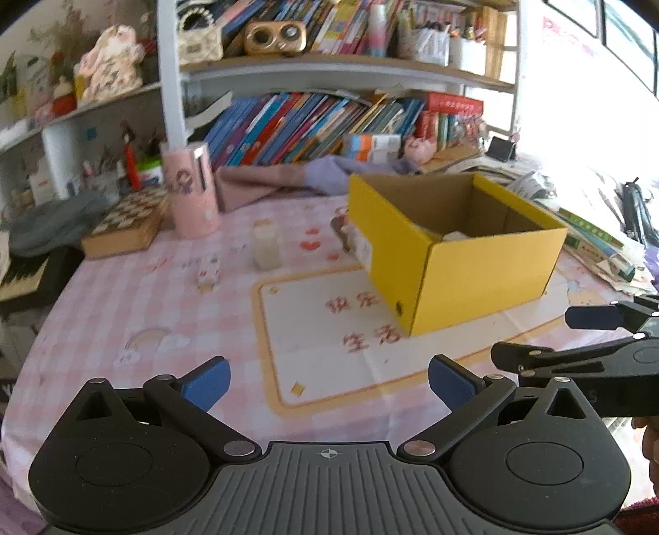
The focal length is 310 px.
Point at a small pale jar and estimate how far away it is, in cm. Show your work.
Pixel: (267, 247)
Edge pixels: (251, 245), (279, 243)
Size in pixels = √((279 - 251)² + (245 - 243)²) = 28 px
Actual size ≈ 4.0 cm
Depth = focal length · actual size / size in pixels = 310 · 4.0 / 28 = 44.3 cm
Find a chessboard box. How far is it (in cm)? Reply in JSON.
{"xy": [124, 224], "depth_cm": 47.9}
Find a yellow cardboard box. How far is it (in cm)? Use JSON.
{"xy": [466, 255], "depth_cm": 28.5}
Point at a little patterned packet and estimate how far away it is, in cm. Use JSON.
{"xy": [208, 270], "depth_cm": 44.2}
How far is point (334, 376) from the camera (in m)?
0.296
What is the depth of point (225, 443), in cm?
6.1
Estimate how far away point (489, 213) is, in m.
0.472
